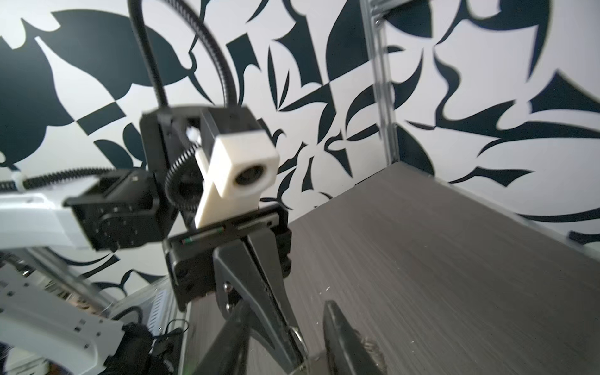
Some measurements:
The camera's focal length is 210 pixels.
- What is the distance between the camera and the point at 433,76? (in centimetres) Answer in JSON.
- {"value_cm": 49.8}
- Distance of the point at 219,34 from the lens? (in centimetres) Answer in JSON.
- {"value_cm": 47.1}
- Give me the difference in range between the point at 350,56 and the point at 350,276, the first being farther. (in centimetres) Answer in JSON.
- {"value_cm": 13.9}
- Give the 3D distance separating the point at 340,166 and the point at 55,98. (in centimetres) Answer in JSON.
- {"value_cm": 72.2}
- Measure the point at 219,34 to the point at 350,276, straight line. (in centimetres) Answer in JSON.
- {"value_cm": 57.6}
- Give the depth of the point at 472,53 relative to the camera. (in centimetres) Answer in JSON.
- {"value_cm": 41.1}
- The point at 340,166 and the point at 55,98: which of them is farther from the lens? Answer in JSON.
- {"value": "point at 340,166"}
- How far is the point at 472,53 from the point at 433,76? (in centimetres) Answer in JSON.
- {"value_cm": 8.9}
